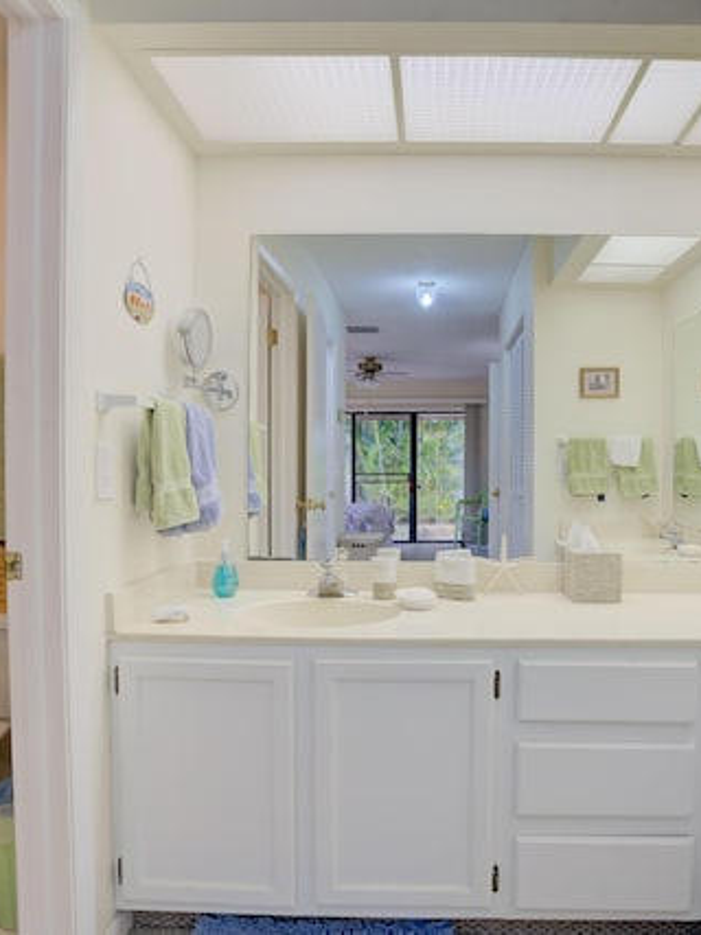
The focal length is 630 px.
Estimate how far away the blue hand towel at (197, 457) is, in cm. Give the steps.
Edges: (198, 404), (177, 534)
Physical span ≈ 38.4 cm
Span in pixels = √((198 - 177)² + (534 - 404)²) = 132 px
Depth = focal length · physical span / span in pixels = 630 · 38.4 / 132 = 183.3 cm
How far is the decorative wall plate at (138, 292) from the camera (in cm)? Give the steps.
Edges: (132, 263), (146, 324)
Physical span ≈ 17.0 cm
Span in pixels = √((146 - 132)² + (324 - 263)²) = 63 px
Depth = focal length · physical span / span in pixels = 630 · 17.0 / 63 = 170.0 cm
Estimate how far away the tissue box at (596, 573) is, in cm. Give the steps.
Edges: (562, 576), (622, 576)
Physical span ≈ 19.0 cm
Span in pixels = 622 - 562 = 60 px
Depth = focal length · physical span / span in pixels = 630 · 19.0 / 60 = 199.5 cm
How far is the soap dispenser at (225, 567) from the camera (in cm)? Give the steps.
Edges: (225, 542), (225, 599)
Physical span ≈ 17.9 cm
Span in pixels = 599 - 542 = 57 px
Depth = focal length · physical span / span in pixels = 630 · 17.9 / 57 = 197.8 cm
